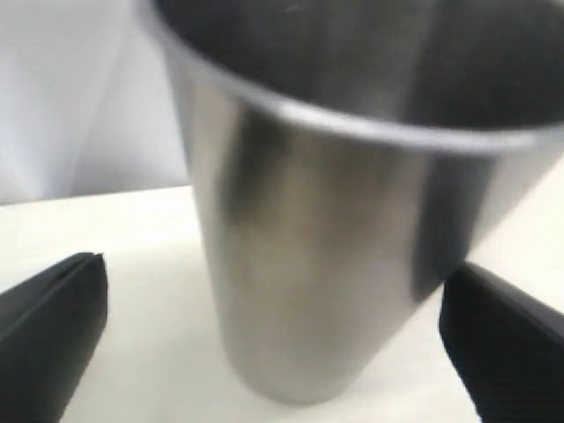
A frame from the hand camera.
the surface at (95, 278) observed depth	4 in.
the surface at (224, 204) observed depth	3 in.
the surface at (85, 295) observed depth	4 in.
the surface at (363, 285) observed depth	3 in.
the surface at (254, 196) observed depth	3 in.
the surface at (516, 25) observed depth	4 in.
